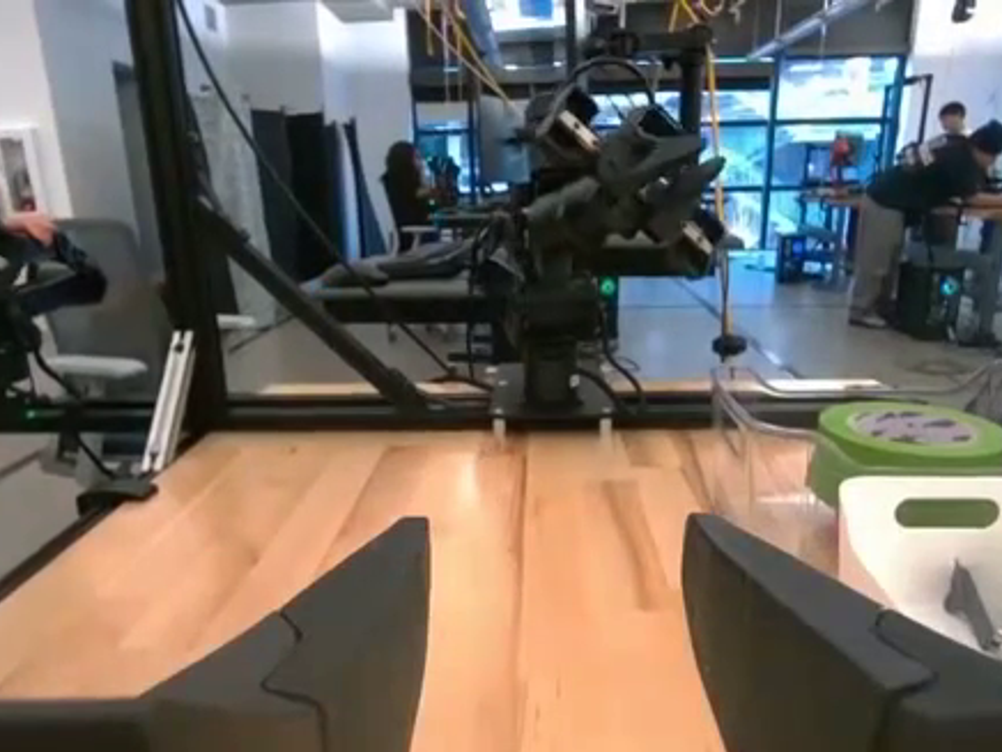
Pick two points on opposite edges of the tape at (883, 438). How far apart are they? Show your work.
Actual span: about 13.1 cm
Edge pixels: (812, 460), (991, 421)
Span in the image = sqrt((991 - 812)^2 + (460 - 421)^2) = 183 px
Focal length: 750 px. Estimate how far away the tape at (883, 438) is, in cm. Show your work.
Depth = focal length * actual span / span in the image = 750 * 13.1 / 183 = 53.7 cm
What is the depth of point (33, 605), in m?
0.464
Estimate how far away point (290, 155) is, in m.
4.971
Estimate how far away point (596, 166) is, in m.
0.570
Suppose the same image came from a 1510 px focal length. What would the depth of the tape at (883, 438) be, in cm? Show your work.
Depth = focal length * actual span / span in the image = 1510 * 13.1 / 183 = 108.1 cm
